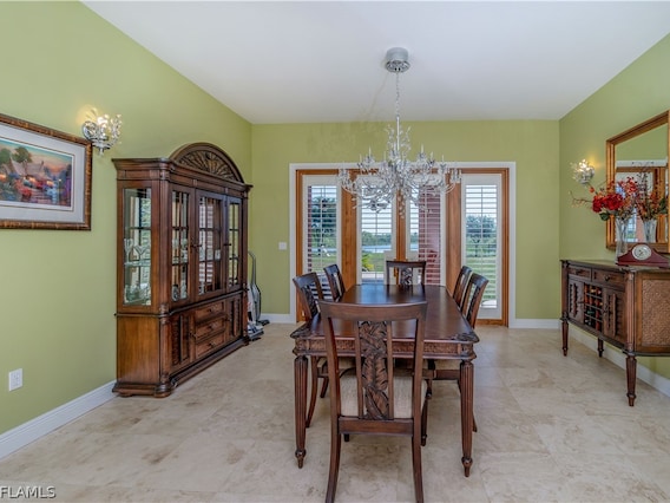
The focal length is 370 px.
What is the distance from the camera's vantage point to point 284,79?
149 inches

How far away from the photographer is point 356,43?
3024 millimetres

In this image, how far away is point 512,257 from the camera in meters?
4.99

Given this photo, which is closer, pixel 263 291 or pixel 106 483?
pixel 106 483

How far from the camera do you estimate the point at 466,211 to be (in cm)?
512

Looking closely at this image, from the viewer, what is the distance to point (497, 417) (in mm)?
2545

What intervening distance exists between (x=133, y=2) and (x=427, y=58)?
7.54ft

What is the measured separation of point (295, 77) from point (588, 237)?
3.65 metres

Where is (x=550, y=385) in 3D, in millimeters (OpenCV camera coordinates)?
(1829, 1135, 3081)

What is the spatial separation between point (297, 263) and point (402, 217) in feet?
5.40

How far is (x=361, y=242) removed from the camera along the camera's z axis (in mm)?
5317

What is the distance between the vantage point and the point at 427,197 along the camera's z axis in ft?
16.9

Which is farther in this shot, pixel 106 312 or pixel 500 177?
pixel 500 177

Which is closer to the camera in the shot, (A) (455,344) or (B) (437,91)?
(A) (455,344)

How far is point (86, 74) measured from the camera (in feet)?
8.91

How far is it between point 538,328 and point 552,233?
4.29 ft

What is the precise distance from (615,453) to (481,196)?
3612mm

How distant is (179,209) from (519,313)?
4419mm

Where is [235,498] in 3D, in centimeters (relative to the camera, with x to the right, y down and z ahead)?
(-48, 119, 181)

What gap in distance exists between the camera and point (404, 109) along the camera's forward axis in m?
4.60

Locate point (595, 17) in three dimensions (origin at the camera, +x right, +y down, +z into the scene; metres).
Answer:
(1.87, -1.68, 2.60)

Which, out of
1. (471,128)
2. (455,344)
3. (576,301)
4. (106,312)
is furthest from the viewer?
(471,128)

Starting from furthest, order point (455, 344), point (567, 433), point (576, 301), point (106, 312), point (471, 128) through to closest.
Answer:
1. point (471, 128)
2. point (576, 301)
3. point (106, 312)
4. point (567, 433)
5. point (455, 344)
